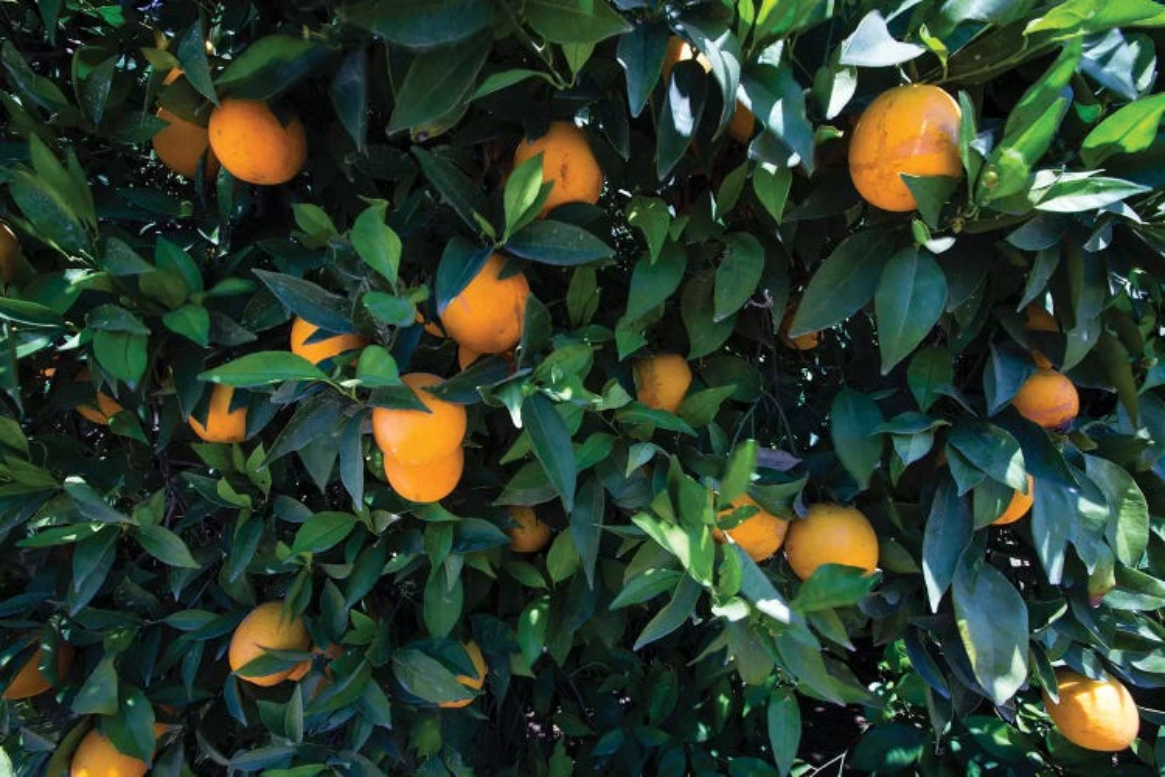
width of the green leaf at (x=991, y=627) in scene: 5 cm
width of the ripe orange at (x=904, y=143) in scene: 8 cm
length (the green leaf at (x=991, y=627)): 11 cm
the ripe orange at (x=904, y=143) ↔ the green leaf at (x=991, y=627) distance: 34 cm
